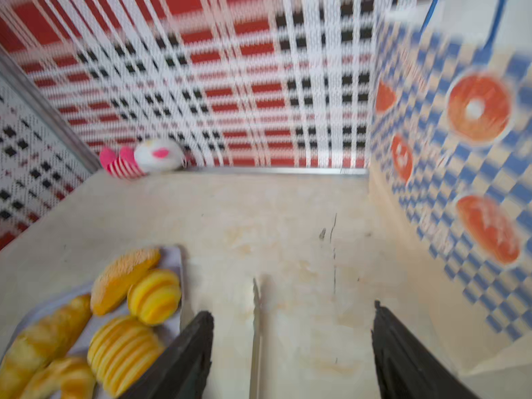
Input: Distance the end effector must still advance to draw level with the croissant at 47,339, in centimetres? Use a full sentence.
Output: The remaining forward travel before the fingers are even with the croissant at 47,339 is 14.3 centimetres.
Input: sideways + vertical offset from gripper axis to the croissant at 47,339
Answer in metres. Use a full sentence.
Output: In the gripper's frame, pointing the fingers straight at the croissant at 47,339 calls for a shift of 0.340 metres to the left and 0.220 metres down.
